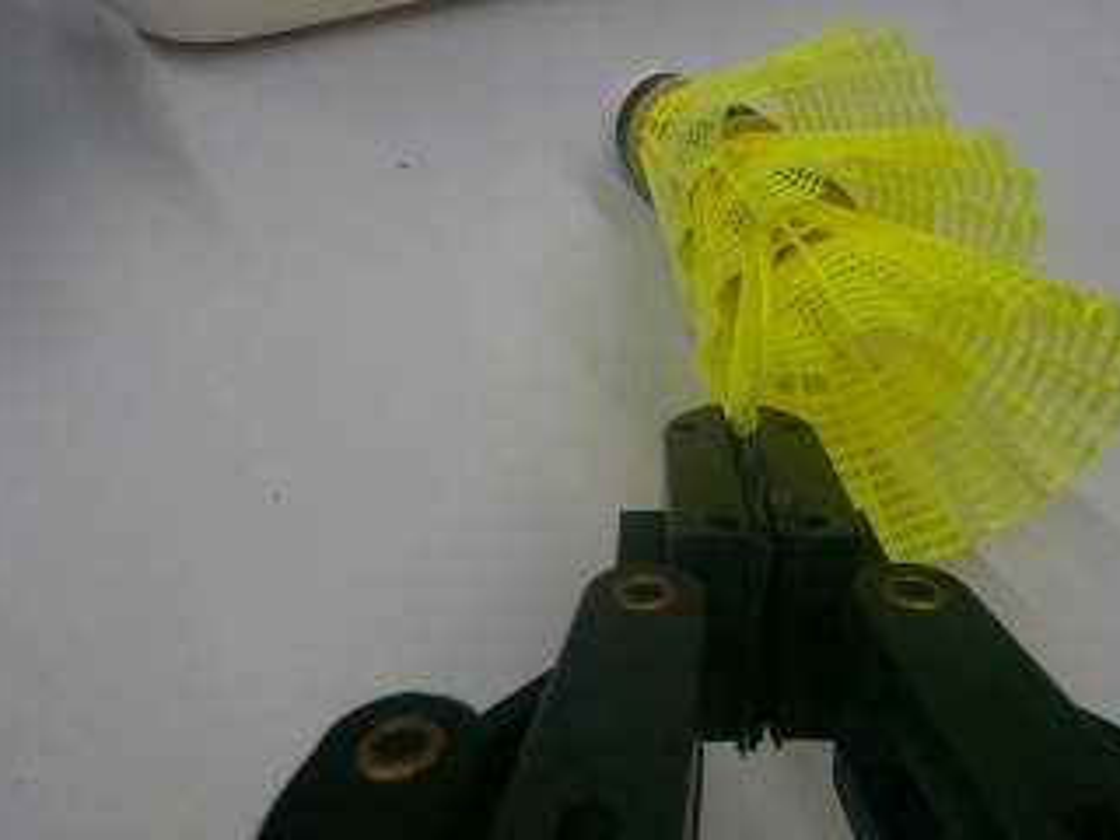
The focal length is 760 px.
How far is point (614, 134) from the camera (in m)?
0.18
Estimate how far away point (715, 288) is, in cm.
10.5
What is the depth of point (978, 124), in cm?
22.0
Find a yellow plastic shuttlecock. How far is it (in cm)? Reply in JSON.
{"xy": [852, 218], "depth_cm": 10.3}
